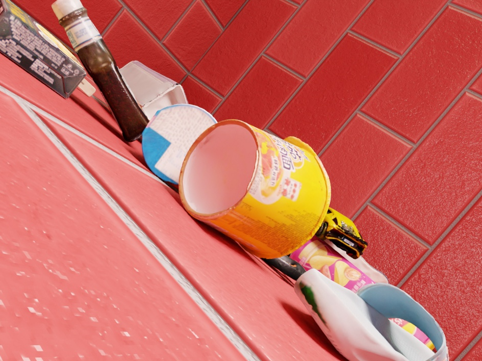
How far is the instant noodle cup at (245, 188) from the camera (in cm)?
50.3
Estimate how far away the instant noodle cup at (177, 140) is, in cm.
60.8
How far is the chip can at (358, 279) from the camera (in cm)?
64.8
